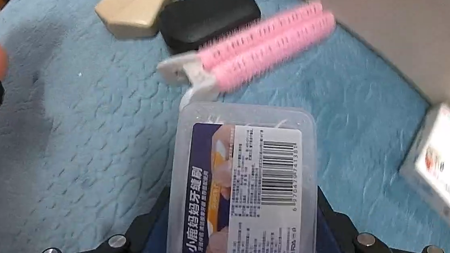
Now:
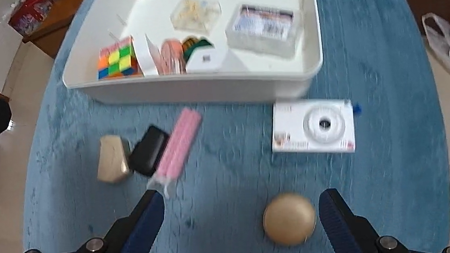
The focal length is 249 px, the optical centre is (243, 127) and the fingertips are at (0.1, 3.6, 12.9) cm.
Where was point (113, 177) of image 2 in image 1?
[117, 19]
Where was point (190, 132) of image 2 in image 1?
[299, 41]
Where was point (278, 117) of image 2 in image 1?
[442, 126]
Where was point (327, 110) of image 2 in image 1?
out of view
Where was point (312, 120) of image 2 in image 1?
out of view
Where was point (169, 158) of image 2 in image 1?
[236, 49]
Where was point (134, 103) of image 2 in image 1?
out of view
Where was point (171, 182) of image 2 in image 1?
[209, 89]
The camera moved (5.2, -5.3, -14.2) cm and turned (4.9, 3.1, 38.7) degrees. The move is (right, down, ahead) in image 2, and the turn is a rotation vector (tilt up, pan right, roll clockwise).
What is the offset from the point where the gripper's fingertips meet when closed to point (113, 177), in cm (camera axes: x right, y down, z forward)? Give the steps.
In image 1: (117, 19)
Lens distortion: significant, but it mostly cancels in the depth
Without the rotation = (117, 19) rotated by (-4.9, -3.1, -38.7) degrees = (69, 146)
Disparity in x = 69 − 113 = -44 px
Pixels from centre = 69 − 243 = -174 px
Depth = (focal length × move right − pixels from centre × move ahead) ÷ disparity = (249 × 5.2 − (-174) × (-14.2)) ÷ (-44) = (1294.8 − 2470.8) ÷ (-44) = -1176 ÷ (-44) = 26.7 cm
Right of the camera ≈ -15.6 cm
Down from the camera ≈ 6.2 cm
From the fingertips = (right, down, depth) − fingertips = (-15.6, 6.2, 26.7) − (0.1, 3.6, 12.9) = (-15.7, 2.6, 13.8) cm
Is that point where the fingertips would close? no
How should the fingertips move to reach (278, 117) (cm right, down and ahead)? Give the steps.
In image 1: (442, 126)
Lens distortion: too large to triangulate
Depth by eye ≈ 26.4 cm
Right of the camera = (x − centre x) × depth ÷ focal length = (278 − 243) × 26.4 ÷ 249 = 3.7 cm
Down from the camera = (y − centre y) × depth ÷ focal length = (117 − 127) × 26.4 ÷ 249 = -1.1 cm
From the fingertips = (right, down, depth) − fingertips = (3.7, -1.1, 26.4) − (0.1, 3.6, 12.9) = (3.6, -4.7, 13.5) cm
Is that point where the fingertips would close? no
